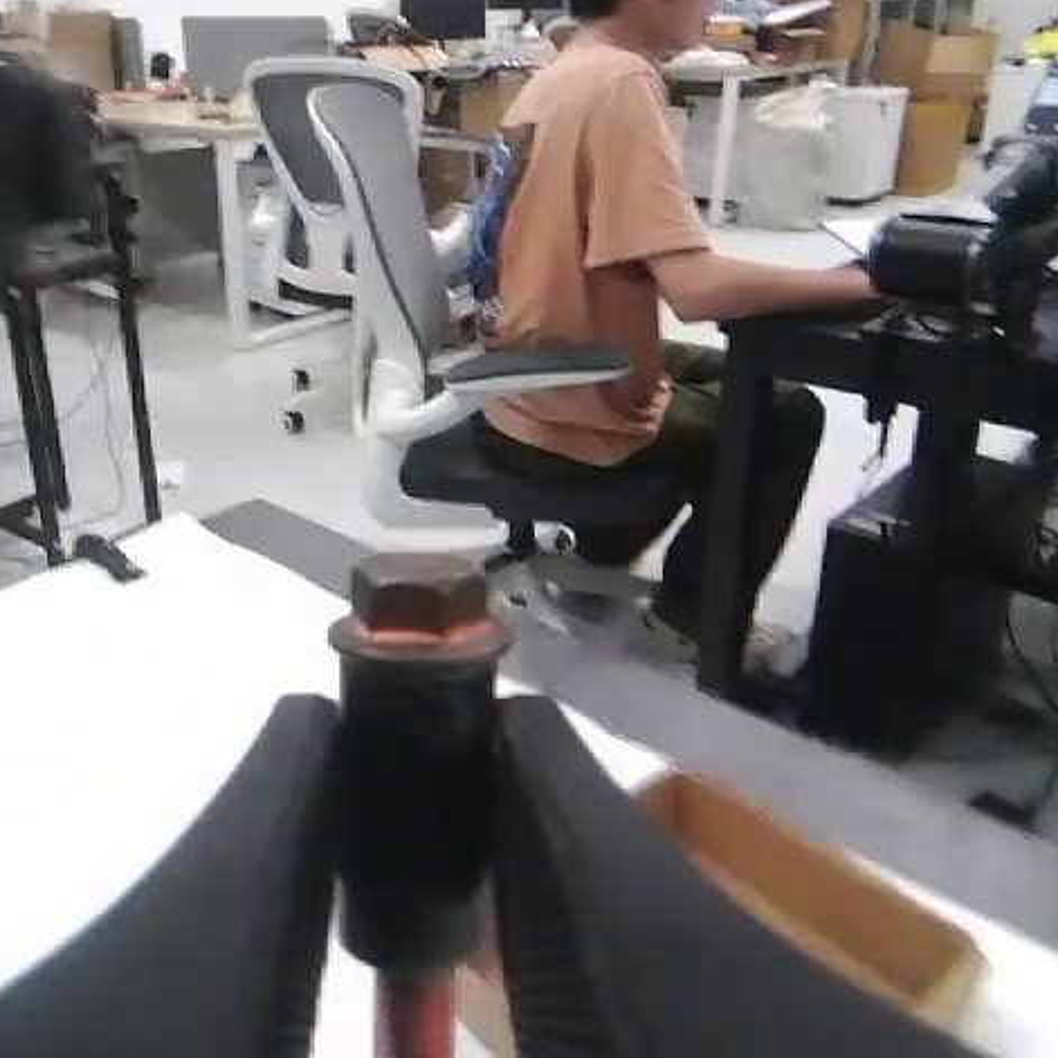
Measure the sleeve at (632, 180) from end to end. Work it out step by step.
Real size ≈ 22.5 cm
Opposite edges: (615, 82), (647, 258)
Apparent size = sqrt((647 - 615)^2 + (258 - 82)^2) = 179 px
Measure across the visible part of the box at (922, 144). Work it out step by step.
Real size ≈ 26.6 cm
Opposite edges: (901, 141), (961, 151)
Apparent size = sqrt((961 - 901)^2 + (151 - 141)^2) = 61 px
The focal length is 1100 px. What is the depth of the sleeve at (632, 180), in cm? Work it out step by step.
Depth = focal length * real size / apparent size = 1100 * 22.5 / 179 = 138.3 cm
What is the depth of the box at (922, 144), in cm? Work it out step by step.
Depth = focal length * real size / apparent size = 1100 * 26.6 / 61 = 479.7 cm
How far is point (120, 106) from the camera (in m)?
3.947
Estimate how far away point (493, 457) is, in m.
1.677
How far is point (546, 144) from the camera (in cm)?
144.8
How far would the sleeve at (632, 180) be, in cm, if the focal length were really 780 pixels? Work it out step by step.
Depth = focal length * real size / apparent size = 780 * 22.5 / 179 = 98.0 cm
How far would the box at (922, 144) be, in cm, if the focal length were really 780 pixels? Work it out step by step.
Depth = focal length * real size / apparent size = 780 * 26.6 / 61 = 340.1 cm
